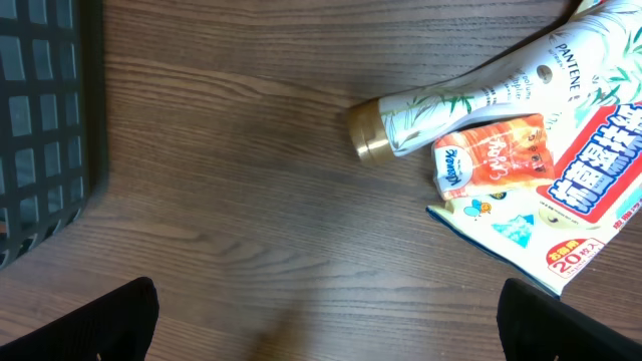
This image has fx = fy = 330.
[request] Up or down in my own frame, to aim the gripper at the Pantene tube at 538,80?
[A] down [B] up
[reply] B
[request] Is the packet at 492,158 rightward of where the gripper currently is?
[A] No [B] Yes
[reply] B
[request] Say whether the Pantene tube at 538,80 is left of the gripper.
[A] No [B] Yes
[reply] A
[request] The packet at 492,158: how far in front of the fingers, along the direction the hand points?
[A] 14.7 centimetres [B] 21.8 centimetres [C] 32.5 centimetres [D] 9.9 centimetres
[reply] A
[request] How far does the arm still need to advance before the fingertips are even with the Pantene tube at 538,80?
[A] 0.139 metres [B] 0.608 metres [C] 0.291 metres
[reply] A
